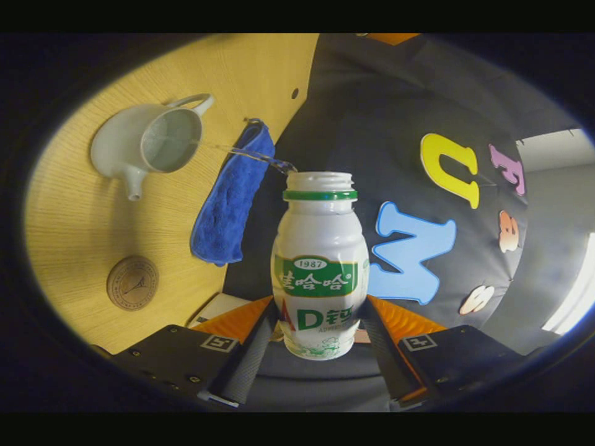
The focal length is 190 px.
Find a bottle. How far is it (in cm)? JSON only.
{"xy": [318, 256], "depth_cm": 9.2}
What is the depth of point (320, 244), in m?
0.092
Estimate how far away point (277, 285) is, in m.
0.105
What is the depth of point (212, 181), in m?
0.284
